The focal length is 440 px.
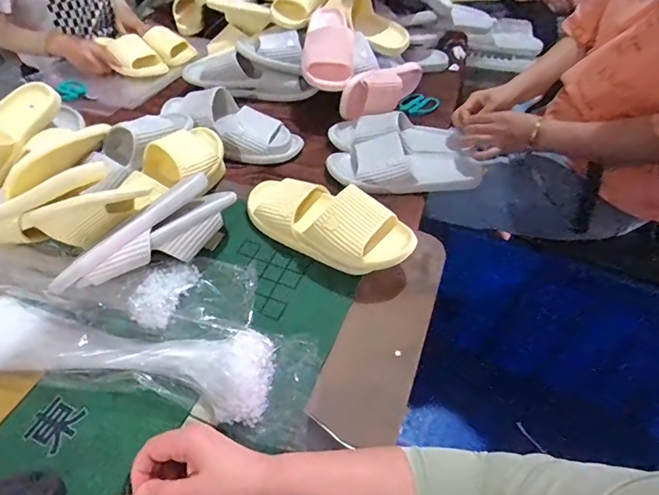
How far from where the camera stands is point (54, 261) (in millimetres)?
629

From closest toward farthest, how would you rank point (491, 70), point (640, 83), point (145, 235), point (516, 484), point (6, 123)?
point (516, 484) < point (145, 235) < point (6, 123) < point (640, 83) < point (491, 70)

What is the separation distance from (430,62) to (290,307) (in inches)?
35.97

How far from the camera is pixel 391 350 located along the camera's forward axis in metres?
0.590

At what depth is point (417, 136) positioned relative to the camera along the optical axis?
2.988 feet

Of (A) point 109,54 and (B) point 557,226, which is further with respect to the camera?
(A) point 109,54

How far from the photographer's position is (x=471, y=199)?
895 millimetres

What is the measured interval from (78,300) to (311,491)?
410 mm

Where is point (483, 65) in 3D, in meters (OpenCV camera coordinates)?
(0.496, -0.590, 1.461)

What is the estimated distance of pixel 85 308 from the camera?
58.3 cm

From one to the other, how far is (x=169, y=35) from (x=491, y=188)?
37.57 inches

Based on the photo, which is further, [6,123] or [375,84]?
[375,84]

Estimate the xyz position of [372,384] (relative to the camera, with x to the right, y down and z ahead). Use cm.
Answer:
(5.2, 17.2, 55.6)

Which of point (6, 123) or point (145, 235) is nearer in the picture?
point (145, 235)

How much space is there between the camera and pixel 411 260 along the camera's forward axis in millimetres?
659

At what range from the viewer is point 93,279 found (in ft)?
1.841

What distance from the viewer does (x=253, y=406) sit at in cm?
50.5

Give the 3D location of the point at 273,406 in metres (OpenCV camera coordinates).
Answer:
(-0.067, 0.188, 0.514)

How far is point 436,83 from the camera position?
123.0 cm

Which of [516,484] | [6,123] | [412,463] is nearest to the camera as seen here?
[516,484]

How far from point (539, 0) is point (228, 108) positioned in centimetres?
155.6

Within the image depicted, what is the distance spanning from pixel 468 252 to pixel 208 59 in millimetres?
737

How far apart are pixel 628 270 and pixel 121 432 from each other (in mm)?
959
